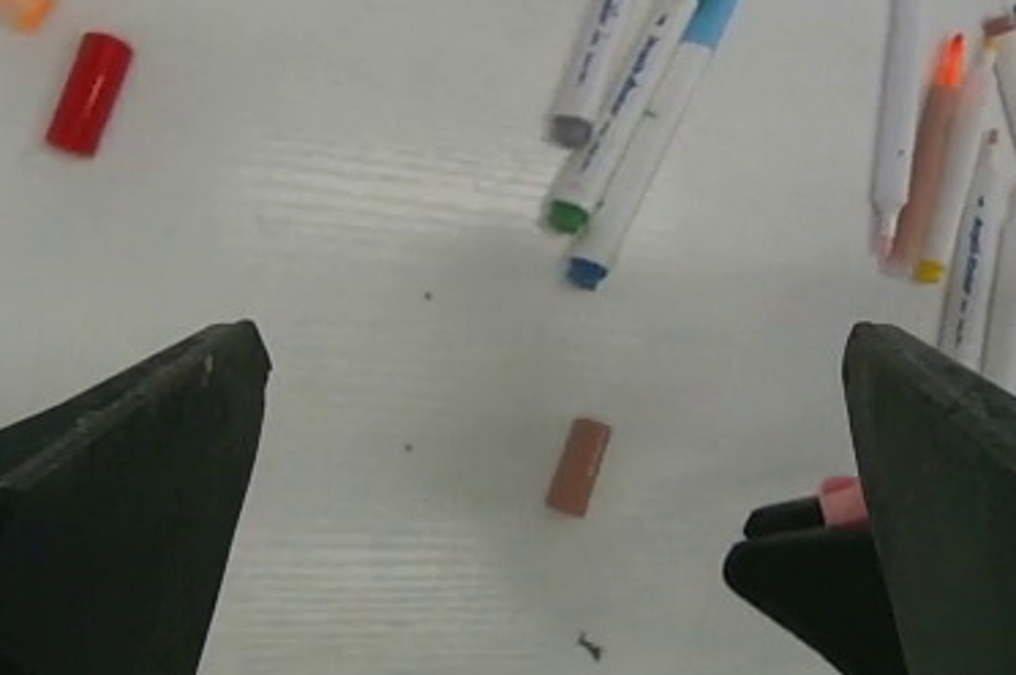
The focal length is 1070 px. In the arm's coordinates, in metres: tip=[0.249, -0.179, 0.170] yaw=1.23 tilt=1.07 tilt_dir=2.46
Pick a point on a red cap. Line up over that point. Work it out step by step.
Red cap: at (88, 93)
Spot straight below the gripper: (254, 336)
Error right in the image ~ -0.044 m
Error up in the image ~ 0.062 m
Image right, in the arm's axes = (cos(yaw), sin(yaw)) = (cos(1.23), sin(1.23)) = (0.334, 0.942)
Image up, in the arm's axes = (-sin(yaw), cos(yaw)) = (-0.942, 0.334)
Move = error right * image right + error up * image up = -0.044 * (0.334, 0.942) + 0.062 * (-0.942, 0.334) = (-0.073, -0.021) m
New position = tip + move = (0.249, -0.179) + (-0.073, -0.021) = (0.176, -0.200) m
Distance to move = sqrt((-0.073)**2 + (-0.021)**2) = 0.076 m
Lined up before the move (within 0.02 m)? 0.076 >= 0.02, so no
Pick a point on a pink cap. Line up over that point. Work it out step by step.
Pink cap: at (840, 504)
Spot straight below the gripper: (254, 336)
Error right in the image ~ 0.117 m
Error up in the image ~ -0.041 m
Image right, in the arm's axes = (cos(yaw), sin(yaw)) = (cos(1.23), sin(1.23)) = (0.334, 0.942)
Image up, in the arm's axes = (-sin(yaw), cos(yaw)) = (-0.942, 0.334)
Move = error right * image right + error up * image up = 0.117 * (0.334, 0.942) + (-0.041) * (-0.942, 0.334) = (0.078, 0.097) m
New position = tip + move = (0.249, -0.179) + (0.078, 0.097) = (0.327, -0.082) m
Distance to move = sqrt(0.078**2 + 0.097**2) = 0.124 m
Lined up before the move (within 0.02 m)? 0.124 >= 0.02, so no
